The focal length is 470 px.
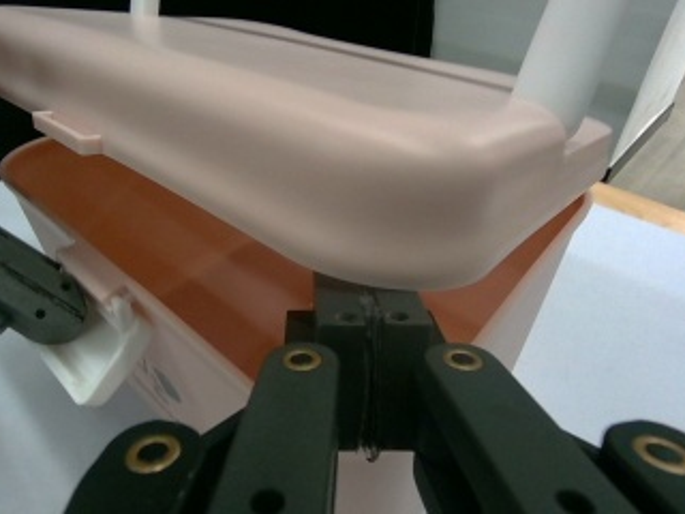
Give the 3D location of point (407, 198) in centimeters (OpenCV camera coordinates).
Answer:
(1.0, -0.9, 7.2)

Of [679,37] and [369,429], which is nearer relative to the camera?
[369,429]

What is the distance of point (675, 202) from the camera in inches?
62.50

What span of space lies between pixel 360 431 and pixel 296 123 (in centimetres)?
5.3

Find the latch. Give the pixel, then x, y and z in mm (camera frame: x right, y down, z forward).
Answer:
(90, 371), at (-80, 36, 142)

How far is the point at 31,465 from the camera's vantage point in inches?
8.74

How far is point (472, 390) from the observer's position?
65mm

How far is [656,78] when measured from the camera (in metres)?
1.539

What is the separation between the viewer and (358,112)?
7.5 cm

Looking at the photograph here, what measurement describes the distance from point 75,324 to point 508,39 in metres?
1.755

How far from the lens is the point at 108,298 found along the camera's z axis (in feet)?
0.421

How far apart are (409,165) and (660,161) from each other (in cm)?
210.9

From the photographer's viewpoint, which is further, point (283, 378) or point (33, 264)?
point (33, 264)

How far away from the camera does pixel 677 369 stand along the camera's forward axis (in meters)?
0.276

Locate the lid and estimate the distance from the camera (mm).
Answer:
(290, 118), 78 mm

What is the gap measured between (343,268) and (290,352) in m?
0.017

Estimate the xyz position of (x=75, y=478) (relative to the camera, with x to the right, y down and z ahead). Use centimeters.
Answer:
(-13.0, 10.8, 21.7)

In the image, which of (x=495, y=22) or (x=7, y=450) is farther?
(x=495, y=22)

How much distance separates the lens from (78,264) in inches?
5.76
